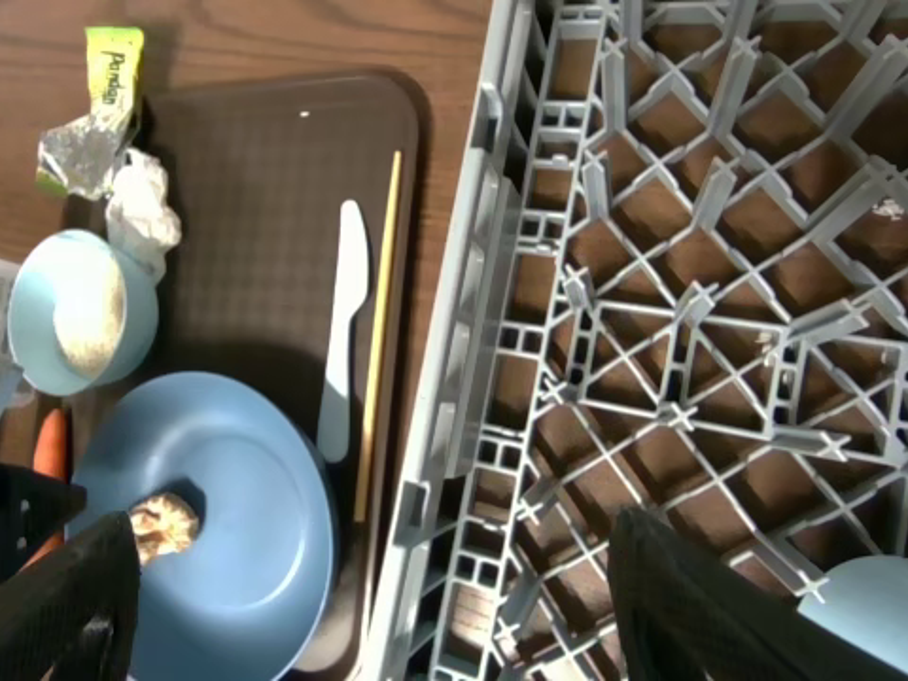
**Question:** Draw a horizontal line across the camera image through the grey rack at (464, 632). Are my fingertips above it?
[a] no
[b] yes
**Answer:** b

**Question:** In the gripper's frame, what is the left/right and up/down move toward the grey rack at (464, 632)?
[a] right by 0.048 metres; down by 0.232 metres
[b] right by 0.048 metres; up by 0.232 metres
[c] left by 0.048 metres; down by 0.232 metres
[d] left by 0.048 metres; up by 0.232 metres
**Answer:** a

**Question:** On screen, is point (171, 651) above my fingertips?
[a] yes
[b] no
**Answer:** b

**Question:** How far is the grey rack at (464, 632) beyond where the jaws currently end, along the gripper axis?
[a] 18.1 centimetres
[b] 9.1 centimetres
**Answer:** a

